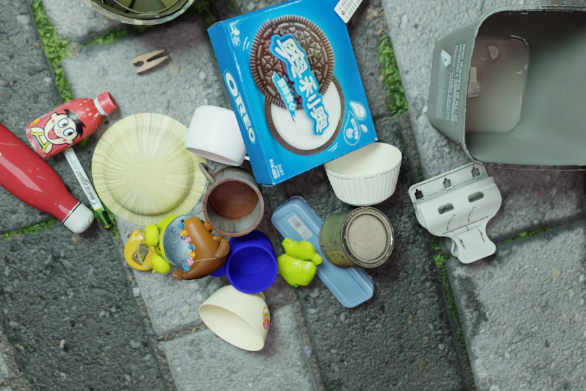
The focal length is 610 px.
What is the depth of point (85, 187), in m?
0.969
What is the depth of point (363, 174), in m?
0.894
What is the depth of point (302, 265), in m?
0.951
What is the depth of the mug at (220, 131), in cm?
91.3
